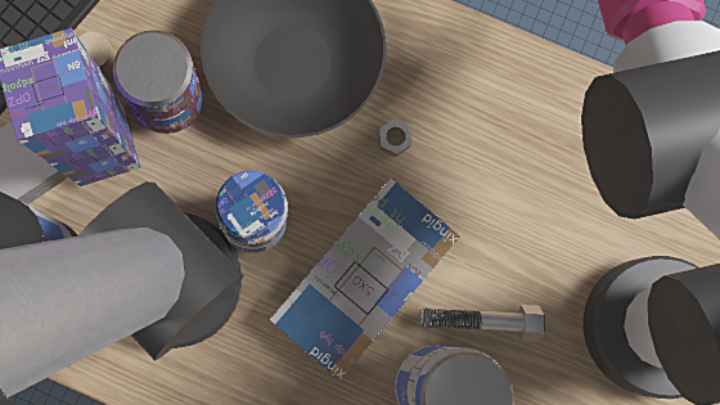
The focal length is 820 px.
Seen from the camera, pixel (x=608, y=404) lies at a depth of 0.85 meters.
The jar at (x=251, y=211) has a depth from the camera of 0.73 meters.
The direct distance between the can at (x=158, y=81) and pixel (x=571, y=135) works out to 0.43 meters.
